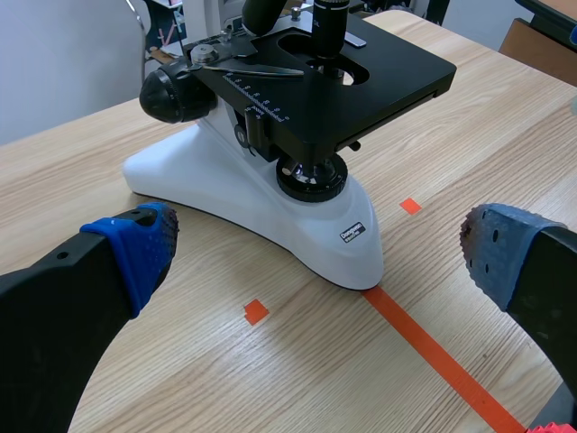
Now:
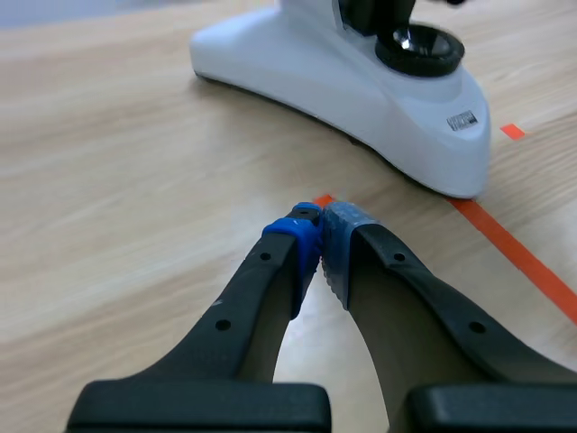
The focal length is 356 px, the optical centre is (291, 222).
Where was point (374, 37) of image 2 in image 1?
[276, 161]
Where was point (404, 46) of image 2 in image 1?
[297, 178]
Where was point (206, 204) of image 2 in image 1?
[154, 327]
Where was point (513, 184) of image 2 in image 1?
[410, 261]
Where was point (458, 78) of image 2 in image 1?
[347, 195]
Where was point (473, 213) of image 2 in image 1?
[377, 298]
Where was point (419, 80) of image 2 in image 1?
[314, 204]
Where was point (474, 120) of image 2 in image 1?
[363, 229]
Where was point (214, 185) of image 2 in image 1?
[159, 307]
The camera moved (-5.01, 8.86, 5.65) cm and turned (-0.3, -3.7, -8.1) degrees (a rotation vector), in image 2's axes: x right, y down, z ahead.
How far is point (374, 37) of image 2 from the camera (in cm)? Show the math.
Match in image 1: (276, 161)
Lens distortion: small
Without the rotation = (276, 161) rotated by (0.3, 3.7, 8.1) degrees = (308, 159)
Disparity in y = 159 - 37 = 122 px
Pixels from centre = 159 - 222 = -63 px
Depth = (focal length · move down - pixels from centre · move ahead) / disparity = (356 · 8.86 - (-63) · 5.65) / 122 = (3154.16 - (-355.95)) / 122 = 3510.11 / 122 = 28.8 cm
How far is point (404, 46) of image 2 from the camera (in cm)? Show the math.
Match in image 1: (297, 178)
Lens distortion: small
Without the rotation = (297, 178) rotated by (0.3, 3.7, 8.1) degrees = (326, 179)
Disparity in y = 179 - 46 = 133 px
Pixels from centre = 179 - 222 = -43 px
Depth = (focal length · move down - pixels from centre · move ahead) / disparity = (356 · 8.86 - (-43) · 5.65) / 133 = (3154.16 - (-242.95)) / 133 = 3397.11 / 133 = 25.5 cm
